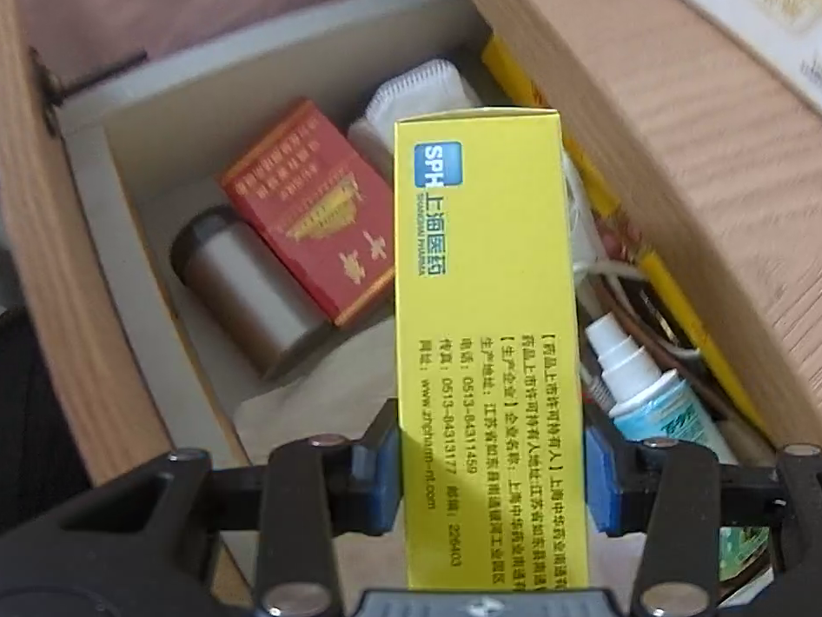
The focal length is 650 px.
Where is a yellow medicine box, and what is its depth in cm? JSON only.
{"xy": [482, 279], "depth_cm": 12.6}
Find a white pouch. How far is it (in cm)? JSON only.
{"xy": [413, 92], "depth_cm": 32.1}
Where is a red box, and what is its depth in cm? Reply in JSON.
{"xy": [308, 214], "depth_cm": 30.8}
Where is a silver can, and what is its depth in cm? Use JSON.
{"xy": [243, 288], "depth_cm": 28.6}
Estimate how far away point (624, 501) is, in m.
0.095
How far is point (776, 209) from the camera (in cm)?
23.0
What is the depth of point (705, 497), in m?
0.078
